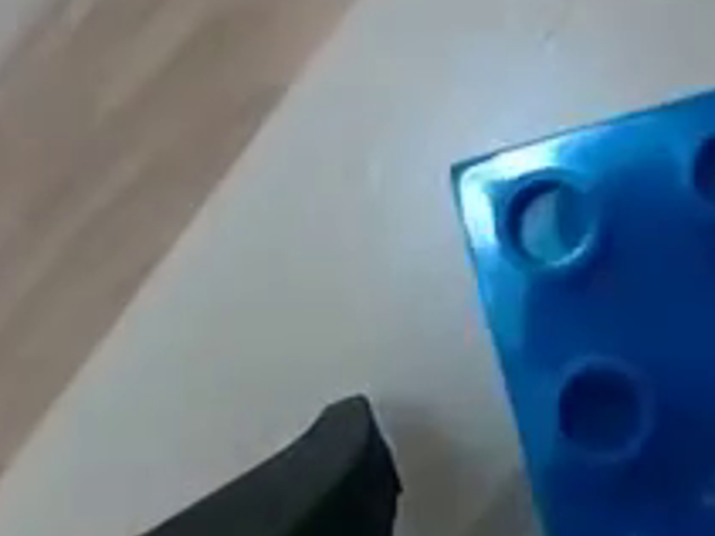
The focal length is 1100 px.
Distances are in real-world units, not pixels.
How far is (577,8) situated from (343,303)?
0.04 metres

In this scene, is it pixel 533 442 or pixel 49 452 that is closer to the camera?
pixel 533 442

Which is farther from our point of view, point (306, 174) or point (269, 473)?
point (306, 174)

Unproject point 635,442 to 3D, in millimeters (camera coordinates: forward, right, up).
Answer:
(82, 21, -13)

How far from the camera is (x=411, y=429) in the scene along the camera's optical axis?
11.1cm

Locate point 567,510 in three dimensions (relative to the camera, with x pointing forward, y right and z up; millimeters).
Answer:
(84, 16, -19)

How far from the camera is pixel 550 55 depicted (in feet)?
0.35

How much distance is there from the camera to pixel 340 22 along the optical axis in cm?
11.4

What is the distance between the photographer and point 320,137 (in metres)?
0.11

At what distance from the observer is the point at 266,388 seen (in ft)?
0.38

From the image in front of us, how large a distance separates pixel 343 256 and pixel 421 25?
0.081 ft

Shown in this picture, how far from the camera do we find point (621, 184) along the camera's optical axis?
84 mm

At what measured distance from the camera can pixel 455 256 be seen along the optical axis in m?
0.11

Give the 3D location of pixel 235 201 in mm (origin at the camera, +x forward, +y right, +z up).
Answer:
(117, -12, 7)

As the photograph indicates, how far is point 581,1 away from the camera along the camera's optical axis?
0.11 meters

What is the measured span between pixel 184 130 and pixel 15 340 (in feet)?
0.09

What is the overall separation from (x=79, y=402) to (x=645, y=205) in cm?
6.6

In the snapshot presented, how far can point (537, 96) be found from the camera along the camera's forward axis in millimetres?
108

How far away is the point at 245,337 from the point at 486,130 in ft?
0.11

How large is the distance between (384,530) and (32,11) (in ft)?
0.22
